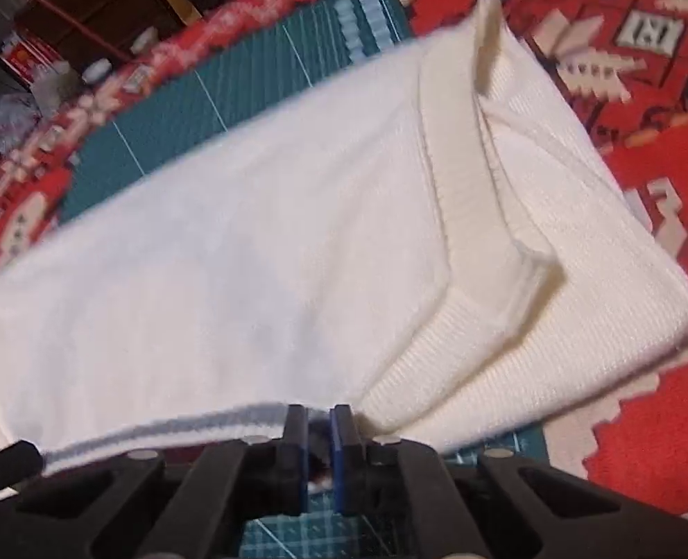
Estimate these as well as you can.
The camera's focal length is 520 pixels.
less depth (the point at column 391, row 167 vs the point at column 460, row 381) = the point at column 460, row 381
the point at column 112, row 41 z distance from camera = 1.644 m
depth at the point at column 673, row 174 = 0.173 m
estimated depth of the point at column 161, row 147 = 0.343 m
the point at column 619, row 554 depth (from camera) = 0.052 m
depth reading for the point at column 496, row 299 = 0.164 m
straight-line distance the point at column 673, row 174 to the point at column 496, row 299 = 0.097 m
